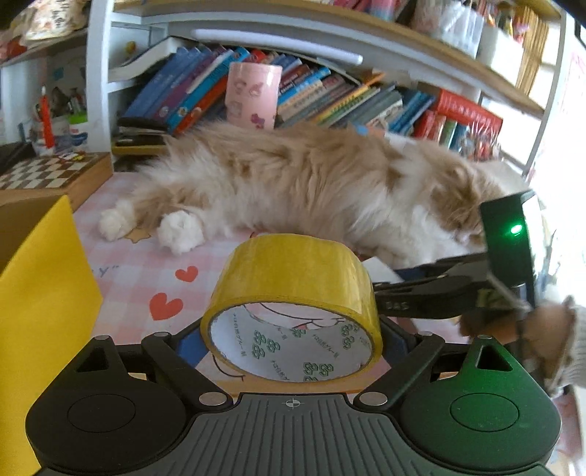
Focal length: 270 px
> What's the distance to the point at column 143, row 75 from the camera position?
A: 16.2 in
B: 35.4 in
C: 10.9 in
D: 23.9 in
A
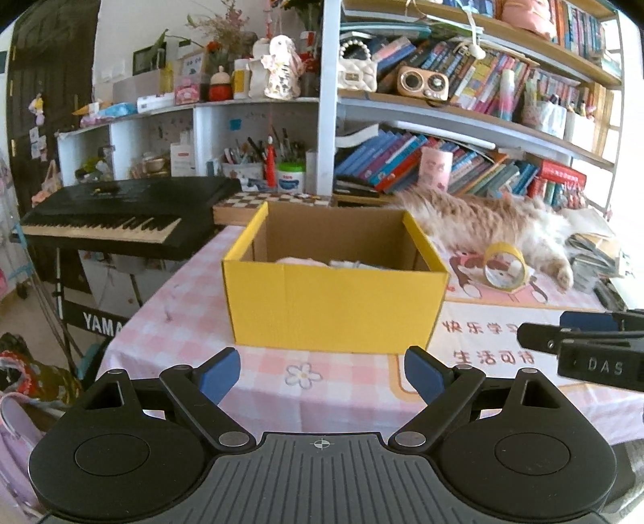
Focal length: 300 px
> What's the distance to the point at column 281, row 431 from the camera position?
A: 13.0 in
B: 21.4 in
A
